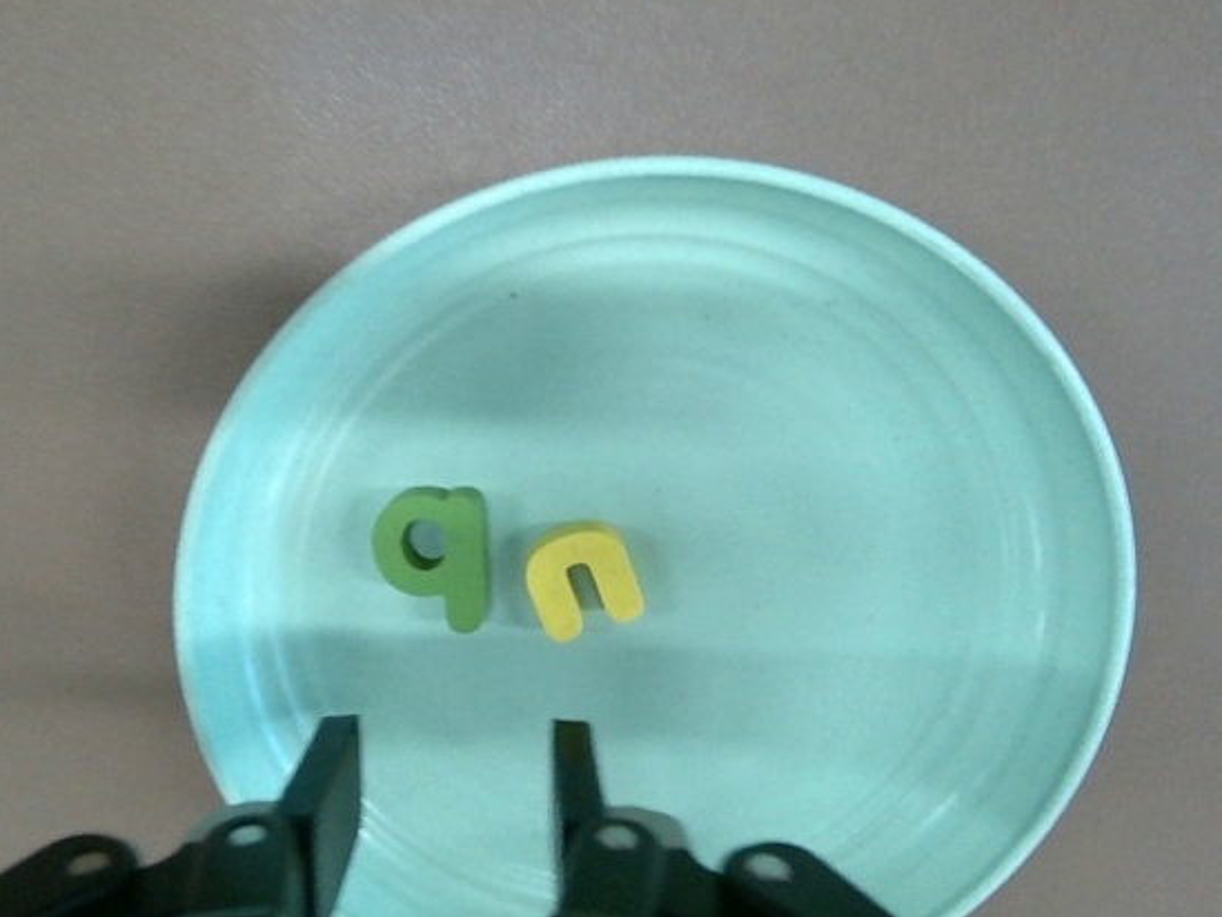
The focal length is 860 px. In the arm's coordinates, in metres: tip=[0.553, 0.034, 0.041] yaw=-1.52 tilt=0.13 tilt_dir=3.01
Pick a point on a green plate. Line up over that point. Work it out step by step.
Green plate: at (909, 368)
Going straight down, the gripper lands at: (471, 672)
Offset right in the image ≈ 0.092 m
Offset up in the image ≈ 0.072 m
Image right, in the arm's axes = (cos(yaw), sin(yaw)) = (cos(-1.52), sin(-1.52)) = (0.051, -0.999)
Image up, in the arm's axes = (-sin(yaw), cos(yaw)) = (0.999, 0.051)
Move = offset right * image right + offset up * image up = 0.092 * (0.051, -0.999) + 0.072 * (0.999, 0.051) = (0.077, -0.088) m
Goal = tip + move = (0.553, 0.034) + (0.077, -0.088) = (0.630, -0.054) m
Length of the move = sqrt(0.077^2 + (-0.088)^2) = 0.117 m
Already lined up (within 0.02 m)? 0.117 >= 0.02, so no
